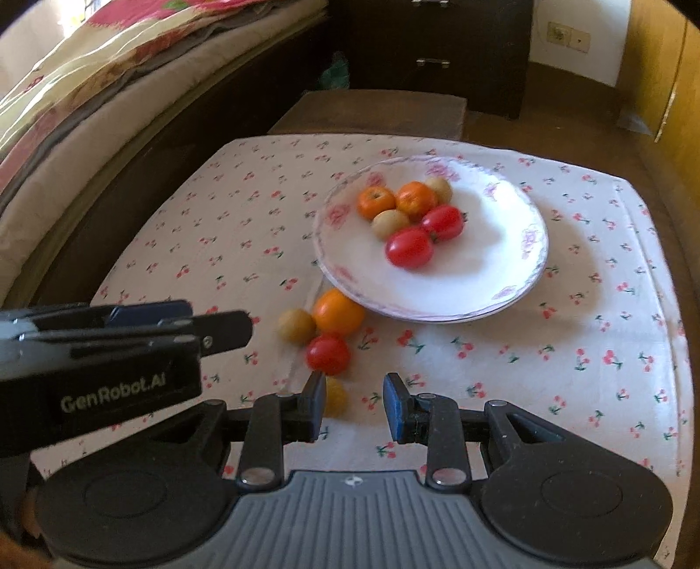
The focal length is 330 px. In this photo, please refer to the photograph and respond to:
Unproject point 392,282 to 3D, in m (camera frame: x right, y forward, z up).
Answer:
(0.030, 0.244, 0.016)

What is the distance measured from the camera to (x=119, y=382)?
0.223 feet

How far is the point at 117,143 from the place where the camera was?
0.29m

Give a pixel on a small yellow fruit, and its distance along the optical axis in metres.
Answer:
[337, 397], 0.197 metres

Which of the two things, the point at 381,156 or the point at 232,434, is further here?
the point at 381,156

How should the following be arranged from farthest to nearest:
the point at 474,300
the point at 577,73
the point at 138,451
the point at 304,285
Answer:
the point at 577,73 > the point at 304,285 > the point at 474,300 > the point at 138,451

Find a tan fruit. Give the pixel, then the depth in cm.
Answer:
(296, 325), 21.8 cm

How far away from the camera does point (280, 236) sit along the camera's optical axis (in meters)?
0.30

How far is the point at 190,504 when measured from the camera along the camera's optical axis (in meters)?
0.04

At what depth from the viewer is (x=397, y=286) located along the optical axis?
241 millimetres

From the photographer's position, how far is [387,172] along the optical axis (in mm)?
291

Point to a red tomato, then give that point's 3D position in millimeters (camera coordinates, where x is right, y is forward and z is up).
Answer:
[328, 353], at (-15, 205, -31)

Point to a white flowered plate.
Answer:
(473, 289)

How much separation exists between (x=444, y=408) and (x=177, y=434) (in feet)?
0.25

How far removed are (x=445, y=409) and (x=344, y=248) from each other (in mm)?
190

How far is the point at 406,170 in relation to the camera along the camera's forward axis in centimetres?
29.2

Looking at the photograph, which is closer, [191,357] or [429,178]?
[191,357]

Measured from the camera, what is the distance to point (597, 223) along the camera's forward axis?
254 millimetres

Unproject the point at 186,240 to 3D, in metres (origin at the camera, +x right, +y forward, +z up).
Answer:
(-0.177, 0.309, 0.067)

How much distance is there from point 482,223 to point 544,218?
0.07 meters

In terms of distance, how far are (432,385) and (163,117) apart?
484 mm

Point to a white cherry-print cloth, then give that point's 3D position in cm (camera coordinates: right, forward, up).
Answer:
[547, 372], at (13.4, 19.3, -4.7)
